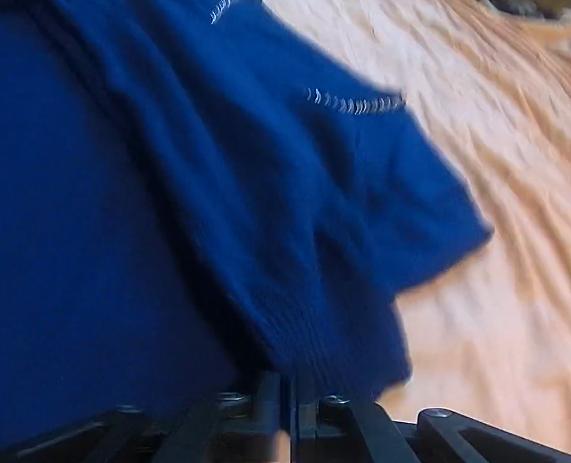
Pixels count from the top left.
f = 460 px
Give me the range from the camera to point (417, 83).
~15.9 in

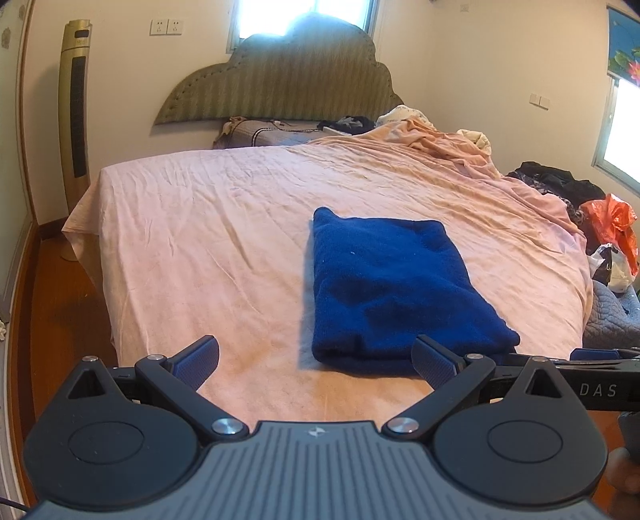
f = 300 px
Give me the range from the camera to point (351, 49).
~66.2 in

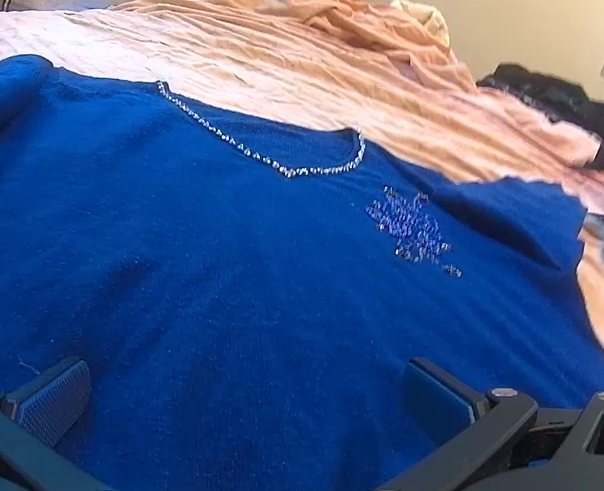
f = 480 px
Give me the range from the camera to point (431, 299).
~9.9 in

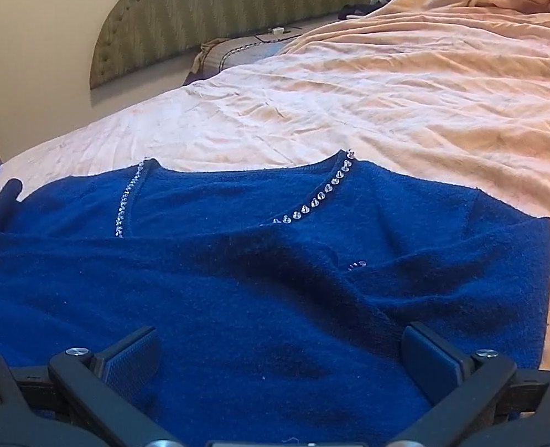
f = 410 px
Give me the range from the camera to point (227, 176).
~11.8 in

